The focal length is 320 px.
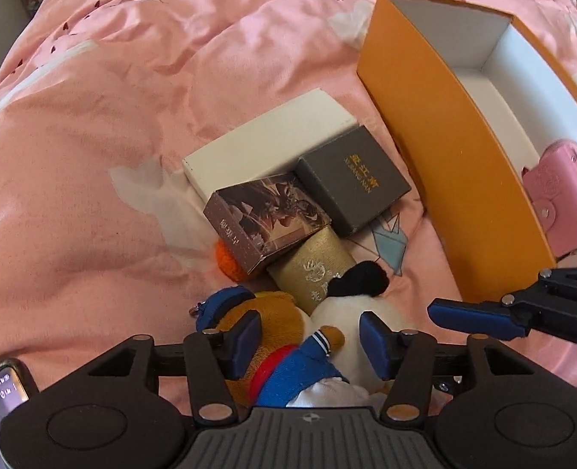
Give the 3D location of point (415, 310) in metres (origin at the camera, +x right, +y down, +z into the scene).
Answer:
(0.110, 0.066, 0.256)

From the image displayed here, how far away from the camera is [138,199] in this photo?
215 mm

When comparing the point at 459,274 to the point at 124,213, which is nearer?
the point at 124,213

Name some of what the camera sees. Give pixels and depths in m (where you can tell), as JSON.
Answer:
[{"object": "pink wallet", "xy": [574, 189], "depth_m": 0.224}, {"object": "pink bed", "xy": [95, 150], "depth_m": 0.207}, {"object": "brown plush bear", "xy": [266, 343]}, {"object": "white plush toy", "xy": [352, 313]}, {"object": "orange box", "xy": [450, 150], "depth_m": 0.220}]

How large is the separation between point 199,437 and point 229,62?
0.343 metres

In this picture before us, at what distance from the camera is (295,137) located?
0.880ft

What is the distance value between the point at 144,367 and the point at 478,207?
0.752 ft

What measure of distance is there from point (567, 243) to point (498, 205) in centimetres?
16.3

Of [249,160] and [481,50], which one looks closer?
[249,160]

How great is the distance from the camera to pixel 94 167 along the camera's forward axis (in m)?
0.195

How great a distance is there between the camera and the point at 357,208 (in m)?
0.249

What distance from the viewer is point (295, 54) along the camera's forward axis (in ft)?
1.013

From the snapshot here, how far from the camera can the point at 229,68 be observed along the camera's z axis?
30.5 centimetres

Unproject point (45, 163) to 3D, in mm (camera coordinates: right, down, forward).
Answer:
(-165, -49, 166)

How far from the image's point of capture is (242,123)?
29.1 centimetres

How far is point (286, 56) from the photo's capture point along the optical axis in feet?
1.011

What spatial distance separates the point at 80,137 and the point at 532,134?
1.629 feet

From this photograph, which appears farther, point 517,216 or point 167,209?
point 167,209
